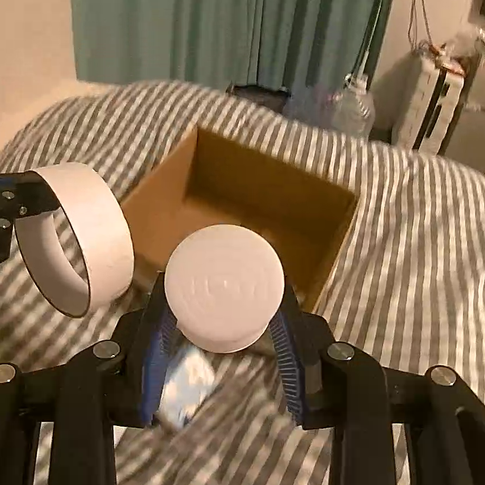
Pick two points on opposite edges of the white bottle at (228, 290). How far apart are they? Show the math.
Actual size ~ 3.2 cm
Endpoints: (169, 256), (272, 316)
Apparent size = sqrt((272 - 169)**2 + (316 - 256)**2) = 119 px
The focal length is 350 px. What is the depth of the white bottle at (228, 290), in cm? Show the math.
Depth = focal length * actual size / apparent size = 350 * 3.2 / 119 = 9.4 cm
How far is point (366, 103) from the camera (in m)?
1.66
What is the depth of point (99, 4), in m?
0.98
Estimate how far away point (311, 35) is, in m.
2.17
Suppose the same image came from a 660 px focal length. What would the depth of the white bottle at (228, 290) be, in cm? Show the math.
Depth = focal length * actual size / apparent size = 660 * 3.2 / 119 = 17.7 cm
